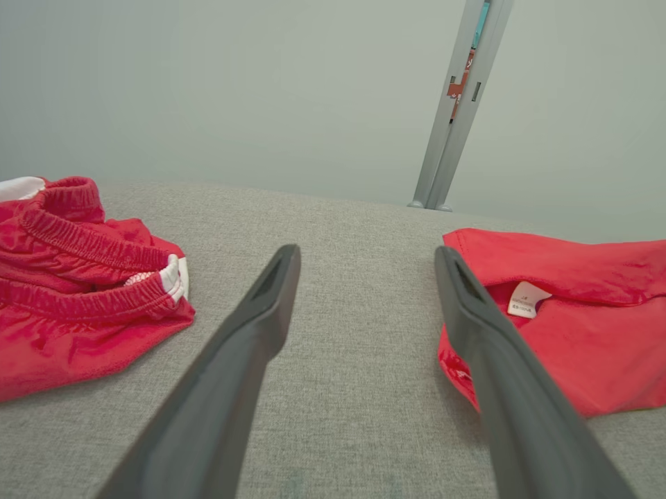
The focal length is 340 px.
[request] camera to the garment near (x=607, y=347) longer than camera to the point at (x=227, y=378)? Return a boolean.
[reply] true
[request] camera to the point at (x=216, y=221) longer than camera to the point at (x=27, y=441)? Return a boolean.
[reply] true
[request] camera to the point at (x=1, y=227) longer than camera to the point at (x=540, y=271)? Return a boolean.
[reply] false
